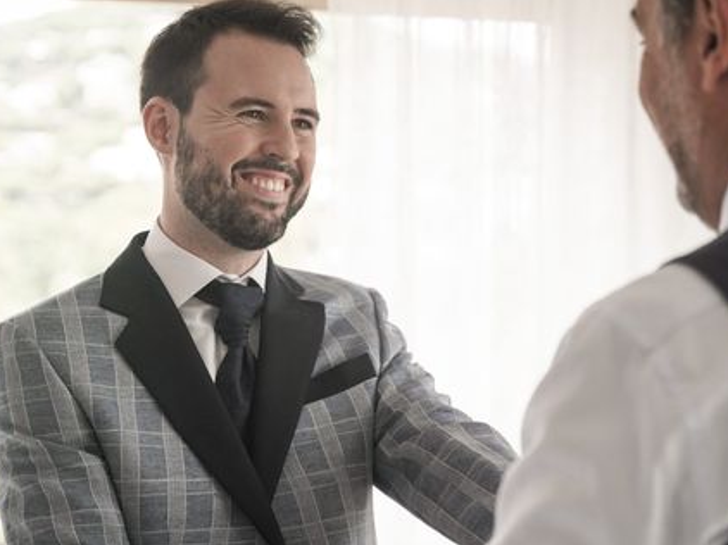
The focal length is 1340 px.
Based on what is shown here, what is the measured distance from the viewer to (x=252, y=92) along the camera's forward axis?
6.75 feet

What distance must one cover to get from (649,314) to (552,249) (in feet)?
8.63

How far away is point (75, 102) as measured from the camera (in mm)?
3542

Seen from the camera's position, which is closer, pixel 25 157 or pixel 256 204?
pixel 256 204

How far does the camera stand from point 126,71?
356 cm

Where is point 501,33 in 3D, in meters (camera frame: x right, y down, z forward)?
(0.35, -0.61, 3.43)

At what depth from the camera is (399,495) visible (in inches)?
72.6

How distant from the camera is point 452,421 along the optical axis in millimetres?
1832

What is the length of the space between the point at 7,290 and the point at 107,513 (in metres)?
1.96

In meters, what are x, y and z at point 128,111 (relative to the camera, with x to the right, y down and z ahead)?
(-0.62, -0.42, 3.56)

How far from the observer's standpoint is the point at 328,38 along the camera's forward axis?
3624 millimetres

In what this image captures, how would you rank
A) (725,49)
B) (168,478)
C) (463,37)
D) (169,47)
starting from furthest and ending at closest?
1. (463,37)
2. (169,47)
3. (168,478)
4. (725,49)

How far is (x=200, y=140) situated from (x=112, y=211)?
155 cm

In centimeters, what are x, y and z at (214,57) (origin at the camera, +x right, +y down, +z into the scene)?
(-23, -33, 209)

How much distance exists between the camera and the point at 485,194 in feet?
11.2

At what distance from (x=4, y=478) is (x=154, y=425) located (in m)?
0.20

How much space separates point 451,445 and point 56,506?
0.51 m

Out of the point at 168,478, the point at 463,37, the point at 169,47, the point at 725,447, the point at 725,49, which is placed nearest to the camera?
the point at 725,447

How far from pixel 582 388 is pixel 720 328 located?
0.09 metres

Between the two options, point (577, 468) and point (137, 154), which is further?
point (137, 154)

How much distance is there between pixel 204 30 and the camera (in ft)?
6.93

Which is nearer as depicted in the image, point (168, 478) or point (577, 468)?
point (577, 468)

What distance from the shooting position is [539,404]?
863 millimetres
